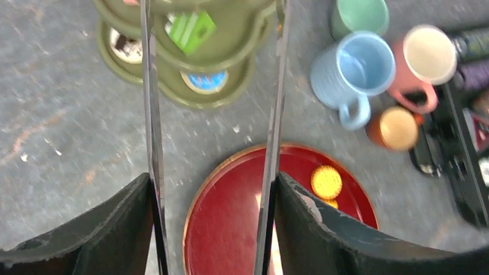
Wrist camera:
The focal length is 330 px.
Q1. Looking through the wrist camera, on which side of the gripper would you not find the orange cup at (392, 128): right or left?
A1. left

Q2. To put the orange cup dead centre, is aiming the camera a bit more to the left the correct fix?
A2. no

